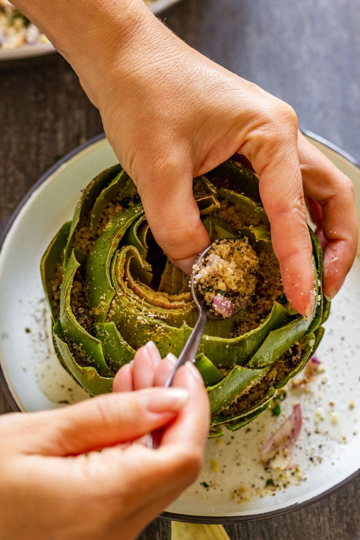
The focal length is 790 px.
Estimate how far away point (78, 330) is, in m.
0.345
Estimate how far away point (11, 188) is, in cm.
48.6
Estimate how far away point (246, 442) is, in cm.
41.2
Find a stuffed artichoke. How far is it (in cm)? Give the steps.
Pixel: (160, 301)
Endpoints: (49, 245), (313, 351)
Span in pixels = sqrt((313 - 49)^2 + (351 - 245)^2) = 284 px
Real span: about 12.9 cm
Distance = focal length * real span / span in pixels = 790 * 12.9 / 284 = 35.9 cm
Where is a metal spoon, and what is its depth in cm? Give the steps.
Pixel: (197, 327)
Endpoints: (154, 447), (228, 238)
Span in pixels = sqrt((228 - 154)^2 + (447 - 238)^2) = 222 px
Real span: about 9.4 cm
Distance = focal length * real span / span in pixels = 790 * 9.4 / 222 = 33.5 cm
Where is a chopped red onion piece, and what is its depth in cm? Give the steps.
Pixel: (283, 441)
Endpoints: (270, 465), (300, 406)
Span in pixels = sqrt((300 - 270)^2 + (465 - 406)^2) = 66 px
Real span: about 3.4 cm
Distance = focal length * real span / span in pixels = 790 * 3.4 / 66 = 40.7 cm
